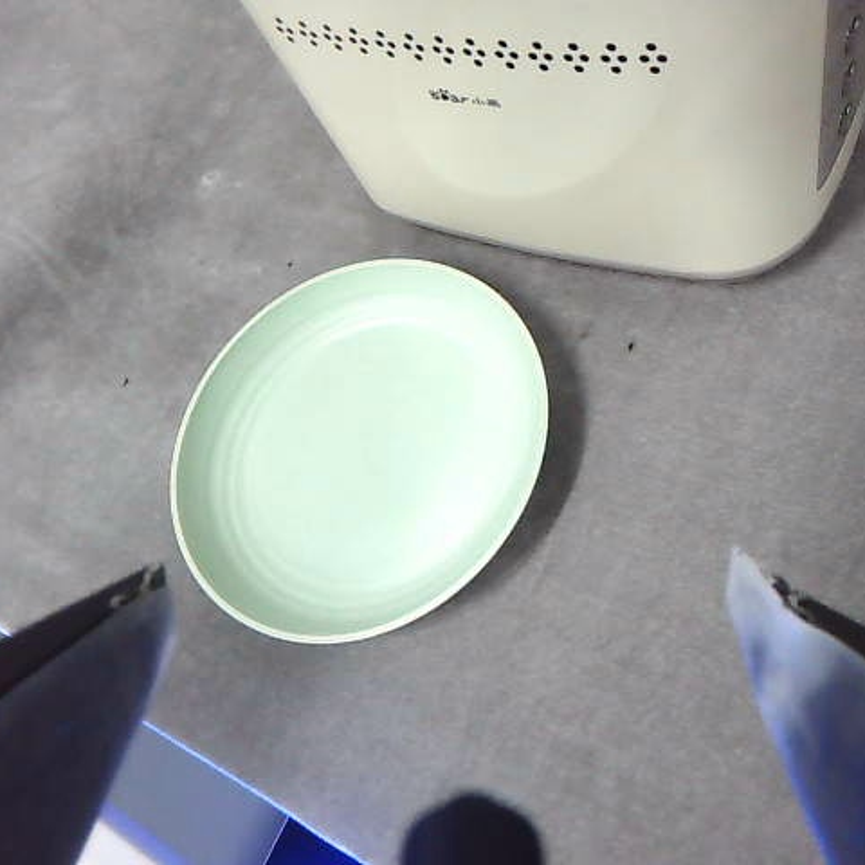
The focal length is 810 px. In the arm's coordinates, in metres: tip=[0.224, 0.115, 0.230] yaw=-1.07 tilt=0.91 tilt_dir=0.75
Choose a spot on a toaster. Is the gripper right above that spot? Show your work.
Toaster: at (590, 127)
Going straight down, the gripper lands at: (621, 758)
Error right in the image ≈ 0.021 m (as if seen from straight overhead; perspective puts the point's pixel left of the landing spot)
Error up in the image ≈ 0.205 m
Image right, in the arm's axes = (cos(yaw), sin(yaw)) = (cos(-1.07), sin(-1.07)) = (0.480, -0.877)
Image up, in the arm's axes = (-sin(yaw), cos(yaw)) = (0.877, 0.480)
Move = error right · image right + error up · image up = 0.021 · (0.480, -0.877) + 0.205 · (0.877, 0.480) = (0.190, 0.080) m
New position = tip + move = (0.224, 0.115) + (0.190, 0.080) = (0.414, 0.195) m
Distance to move = √(0.190² + 0.080²) = 0.206 m
Lined up (within 0.02 m)? 0.206 ≥ 0.02, so no
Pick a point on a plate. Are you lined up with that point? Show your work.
Plate: at (359, 449)
Going straight down, the gripper lands at: (621, 758)
Error right in the image ≈ -0.118 m
Error up in the image ≈ 0.148 m
Image right, in the arm's axes = (cos(yaw), sin(yaw)) = (cos(-1.07), sin(-1.07)) = (0.480, -0.877)
Image up, in the arm's axes = (-sin(yaw), cos(yaw)) = (0.877, 0.480)
Move = error right · image right + error up · image up = -0.118 · (0.480, -0.877) + 0.148 · (0.877, 0.480) = (0.073, 0.175) m
New position = tip + move = (0.224, 0.115) + (0.073, 0.175) = (0.297, 0.290) m
Distance to move = √(0.073² + 0.175²) = 0.190 m
Lined up (within 0.02 m)? 0.190 ≥ 0.02, so no
